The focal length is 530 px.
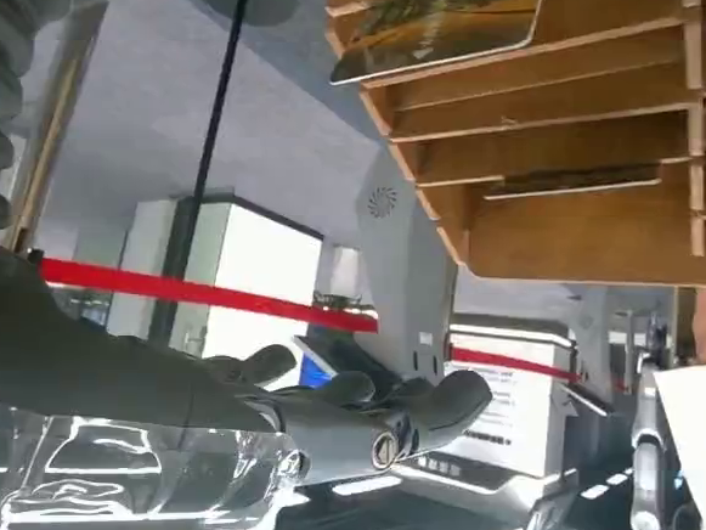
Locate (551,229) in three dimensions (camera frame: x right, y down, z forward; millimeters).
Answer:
(88, -16, 232)

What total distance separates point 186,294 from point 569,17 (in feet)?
3.70

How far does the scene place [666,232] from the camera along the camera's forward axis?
206 millimetres

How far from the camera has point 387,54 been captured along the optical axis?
13.8 centimetres

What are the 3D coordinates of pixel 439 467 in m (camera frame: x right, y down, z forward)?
(1.103, 2.582, 6.710)

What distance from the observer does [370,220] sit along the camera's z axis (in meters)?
1.46

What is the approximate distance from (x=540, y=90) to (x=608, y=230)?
0.08 metres

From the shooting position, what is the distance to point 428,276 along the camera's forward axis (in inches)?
54.87

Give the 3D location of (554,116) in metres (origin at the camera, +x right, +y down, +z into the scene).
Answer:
(0.064, -0.047, 0.165)

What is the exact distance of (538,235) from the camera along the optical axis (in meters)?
0.23

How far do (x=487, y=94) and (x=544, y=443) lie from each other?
7.21 meters

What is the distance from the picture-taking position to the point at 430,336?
136.9cm

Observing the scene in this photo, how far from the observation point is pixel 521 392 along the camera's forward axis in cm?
678.7

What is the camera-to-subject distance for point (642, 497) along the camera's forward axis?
183.8 cm

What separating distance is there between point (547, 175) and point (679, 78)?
0.165 ft

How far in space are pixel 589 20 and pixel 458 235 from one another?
11.7 cm

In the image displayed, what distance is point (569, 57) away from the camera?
6.36 inches
